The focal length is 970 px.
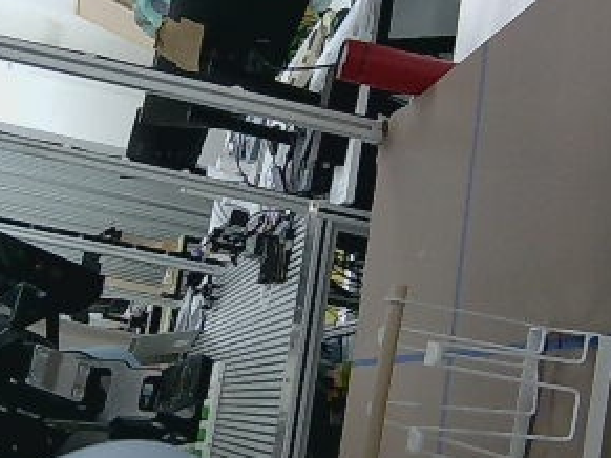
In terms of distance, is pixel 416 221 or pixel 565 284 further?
pixel 416 221

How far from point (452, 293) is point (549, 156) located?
0.250m

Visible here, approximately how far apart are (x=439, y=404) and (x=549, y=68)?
412 millimetres

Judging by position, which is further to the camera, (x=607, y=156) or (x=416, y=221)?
(x=416, y=221)

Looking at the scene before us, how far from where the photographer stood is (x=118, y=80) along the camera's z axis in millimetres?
1572

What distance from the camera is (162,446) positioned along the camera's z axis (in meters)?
0.234

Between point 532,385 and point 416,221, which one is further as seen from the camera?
point 416,221

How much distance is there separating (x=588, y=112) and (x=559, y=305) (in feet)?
0.614

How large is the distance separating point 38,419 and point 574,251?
0.563 metres

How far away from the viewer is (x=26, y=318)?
1.886 ft

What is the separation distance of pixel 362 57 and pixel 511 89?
0.362 metres

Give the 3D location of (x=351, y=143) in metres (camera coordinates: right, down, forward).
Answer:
(0.100, -0.188, 2.149)

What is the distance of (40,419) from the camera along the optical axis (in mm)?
543

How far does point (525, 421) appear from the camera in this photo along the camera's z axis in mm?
949

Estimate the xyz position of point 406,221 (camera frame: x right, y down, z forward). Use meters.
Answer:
(0.146, -0.011, 1.434)

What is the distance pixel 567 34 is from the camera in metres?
1.025

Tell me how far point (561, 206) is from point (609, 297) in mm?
141

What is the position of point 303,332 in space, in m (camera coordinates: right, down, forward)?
(-0.006, 0.228, 2.140)

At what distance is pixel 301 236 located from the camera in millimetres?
2229

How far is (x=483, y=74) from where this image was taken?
4.060 ft

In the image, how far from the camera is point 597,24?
967 mm
